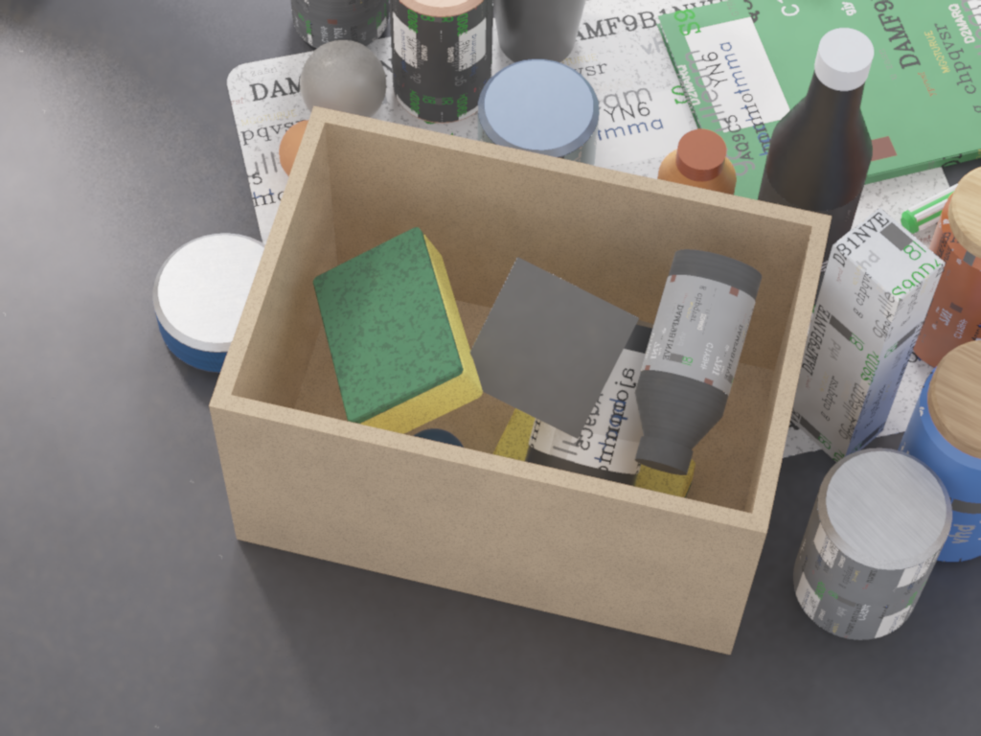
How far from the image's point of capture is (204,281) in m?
1.369

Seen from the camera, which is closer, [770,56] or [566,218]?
[566,218]

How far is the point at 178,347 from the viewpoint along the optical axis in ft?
4.469

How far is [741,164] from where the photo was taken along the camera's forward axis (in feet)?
4.746

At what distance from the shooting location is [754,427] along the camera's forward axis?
136.1 centimetres

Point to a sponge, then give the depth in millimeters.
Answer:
(396, 335), 1226 millimeters

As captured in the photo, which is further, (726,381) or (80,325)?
(80,325)

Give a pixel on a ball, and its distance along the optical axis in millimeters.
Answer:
[344,79], 1422 millimeters

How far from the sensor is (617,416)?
1244 mm

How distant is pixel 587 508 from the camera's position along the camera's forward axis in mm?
1170

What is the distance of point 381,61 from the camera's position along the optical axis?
4.902 feet

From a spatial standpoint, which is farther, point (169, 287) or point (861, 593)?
point (169, 287)

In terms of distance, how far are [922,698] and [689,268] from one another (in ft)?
0.951

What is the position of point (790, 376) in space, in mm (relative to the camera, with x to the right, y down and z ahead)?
(161, 4, 1189)

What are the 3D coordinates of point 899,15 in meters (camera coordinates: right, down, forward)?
(0.277, -0.239, 1.507)

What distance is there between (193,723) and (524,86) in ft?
1.404

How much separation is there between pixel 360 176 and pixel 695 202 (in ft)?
0.661

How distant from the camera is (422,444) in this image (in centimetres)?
116.6

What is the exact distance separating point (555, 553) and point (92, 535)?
28.9 centimetres
